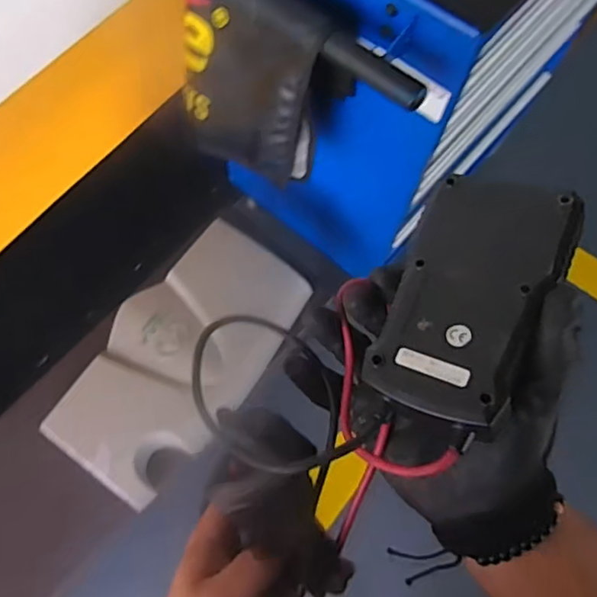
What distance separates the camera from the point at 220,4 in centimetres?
72.3

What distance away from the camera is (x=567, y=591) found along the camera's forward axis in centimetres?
33.4

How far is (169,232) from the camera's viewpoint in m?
1.993

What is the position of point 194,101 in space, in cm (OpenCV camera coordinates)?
(-16.5, -31.1, 87.6)

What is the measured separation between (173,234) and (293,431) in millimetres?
1729

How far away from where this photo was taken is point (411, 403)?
1.017 ft

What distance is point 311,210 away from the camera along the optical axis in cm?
128.3

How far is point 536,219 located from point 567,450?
1.703m

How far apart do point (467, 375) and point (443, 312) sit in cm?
3.8

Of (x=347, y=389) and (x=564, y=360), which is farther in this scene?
(x=347, y=389)

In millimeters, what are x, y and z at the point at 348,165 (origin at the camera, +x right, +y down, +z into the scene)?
(96, -276, 1183)

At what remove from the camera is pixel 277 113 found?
2.617ft

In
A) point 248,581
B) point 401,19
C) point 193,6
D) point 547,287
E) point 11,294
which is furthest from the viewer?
point 11,294

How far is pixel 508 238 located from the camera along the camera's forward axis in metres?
0.329

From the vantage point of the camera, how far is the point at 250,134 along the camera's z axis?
871 mm

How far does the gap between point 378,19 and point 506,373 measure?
55.9 cm

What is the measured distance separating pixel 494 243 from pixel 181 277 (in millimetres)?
770

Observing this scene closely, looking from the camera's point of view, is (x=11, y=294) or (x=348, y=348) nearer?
(x=348, y=348)

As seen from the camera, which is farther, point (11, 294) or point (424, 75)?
point (11, 294)

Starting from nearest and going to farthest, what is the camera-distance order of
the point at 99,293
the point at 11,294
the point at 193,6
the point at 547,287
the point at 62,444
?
the point at 547,287
the point at 193,6
the point at 62,444
the point at 11,294
the point at 99,293

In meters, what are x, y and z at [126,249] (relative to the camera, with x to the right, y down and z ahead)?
(-0.579, -0.166, 1.881)

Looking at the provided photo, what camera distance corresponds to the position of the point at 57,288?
67.33 inches

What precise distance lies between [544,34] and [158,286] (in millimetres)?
886
